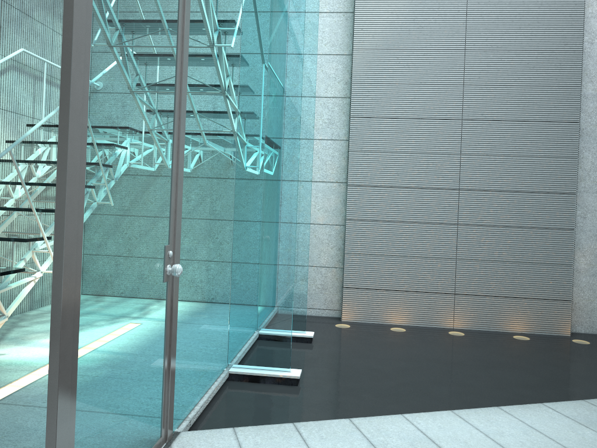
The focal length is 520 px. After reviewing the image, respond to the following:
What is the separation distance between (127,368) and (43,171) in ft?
9.57

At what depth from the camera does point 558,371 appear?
3.46 meters

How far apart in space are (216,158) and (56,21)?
9.57ft

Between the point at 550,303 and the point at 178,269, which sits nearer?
the point at 178,269

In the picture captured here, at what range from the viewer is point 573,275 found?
4669 mm

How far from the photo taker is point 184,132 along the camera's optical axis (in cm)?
213

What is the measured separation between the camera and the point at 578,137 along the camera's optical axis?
177 inches

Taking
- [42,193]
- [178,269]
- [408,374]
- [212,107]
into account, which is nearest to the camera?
[178,269]

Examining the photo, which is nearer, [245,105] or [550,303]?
[245,105]

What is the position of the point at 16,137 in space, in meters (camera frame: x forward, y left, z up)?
(4.09, 2.23, 0.54)

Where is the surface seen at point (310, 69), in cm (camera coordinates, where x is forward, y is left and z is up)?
(397, -9, 105)

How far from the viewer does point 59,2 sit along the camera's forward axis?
4.60 meters

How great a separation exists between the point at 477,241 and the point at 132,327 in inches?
141

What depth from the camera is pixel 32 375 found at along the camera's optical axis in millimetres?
2798

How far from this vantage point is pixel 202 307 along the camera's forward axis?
2509mm

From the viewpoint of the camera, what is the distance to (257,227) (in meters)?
3.06

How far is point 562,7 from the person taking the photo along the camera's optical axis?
450 cm

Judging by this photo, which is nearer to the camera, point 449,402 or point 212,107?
point 212,107

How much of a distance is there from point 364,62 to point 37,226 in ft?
10.5

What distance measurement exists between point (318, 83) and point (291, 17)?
189 centimetres

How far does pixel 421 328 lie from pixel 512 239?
112 cm

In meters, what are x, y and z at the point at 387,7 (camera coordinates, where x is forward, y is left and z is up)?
(4.67, -0.81, 1.79)

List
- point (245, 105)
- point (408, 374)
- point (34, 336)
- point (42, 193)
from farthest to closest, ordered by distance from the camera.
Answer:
1. point (42, 193)
2. point (34, 336)
3. point (408, 374)
4. point (245, 105)
